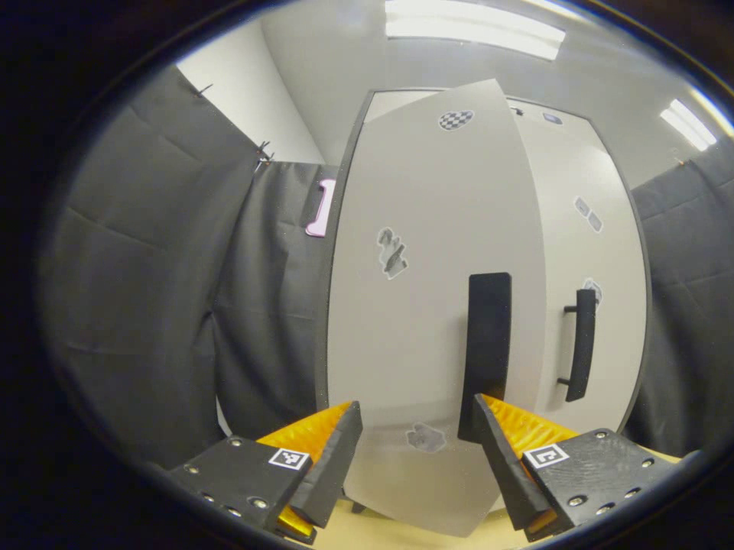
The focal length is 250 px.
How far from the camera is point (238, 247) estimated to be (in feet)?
2.527

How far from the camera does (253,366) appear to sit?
2.293 ft

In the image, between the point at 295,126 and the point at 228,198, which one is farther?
the point at 295,126

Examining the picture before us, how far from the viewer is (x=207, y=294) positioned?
25.42 inches

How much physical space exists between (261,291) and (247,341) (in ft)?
0.627

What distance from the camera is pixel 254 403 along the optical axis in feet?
2.234

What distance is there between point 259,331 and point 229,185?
0.578 metres

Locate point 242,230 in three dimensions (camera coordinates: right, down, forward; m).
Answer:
(-0.451, -0.178, 0.786)

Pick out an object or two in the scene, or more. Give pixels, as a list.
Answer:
- cabinet [487,252]

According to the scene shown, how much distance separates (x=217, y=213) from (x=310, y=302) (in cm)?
46.7

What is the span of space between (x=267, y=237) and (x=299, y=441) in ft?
2.687

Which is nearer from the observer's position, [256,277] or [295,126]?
[256,277]

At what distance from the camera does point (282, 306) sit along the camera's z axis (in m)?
0.747

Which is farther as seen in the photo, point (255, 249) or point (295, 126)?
point (295, 126)

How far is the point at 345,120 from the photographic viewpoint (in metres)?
1.836

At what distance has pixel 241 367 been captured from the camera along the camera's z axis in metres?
0.693

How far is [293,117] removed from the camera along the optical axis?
1530 mm

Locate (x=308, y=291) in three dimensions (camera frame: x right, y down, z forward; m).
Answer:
(-0.188, 0.058, 0.765)
